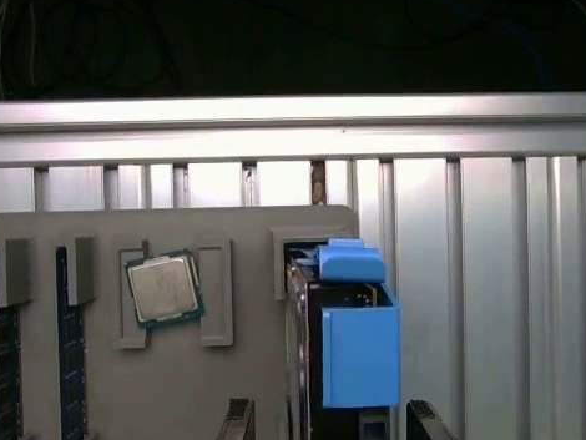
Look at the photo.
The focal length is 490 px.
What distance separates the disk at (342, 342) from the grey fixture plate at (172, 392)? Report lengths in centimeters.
18 centimeters.
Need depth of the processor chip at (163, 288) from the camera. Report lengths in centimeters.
27 centimeters.
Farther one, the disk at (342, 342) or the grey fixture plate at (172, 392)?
The grey fixture plate.
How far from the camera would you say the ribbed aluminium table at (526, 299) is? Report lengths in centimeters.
29 centimeters.
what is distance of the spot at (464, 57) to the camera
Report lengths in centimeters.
110 centimeters.
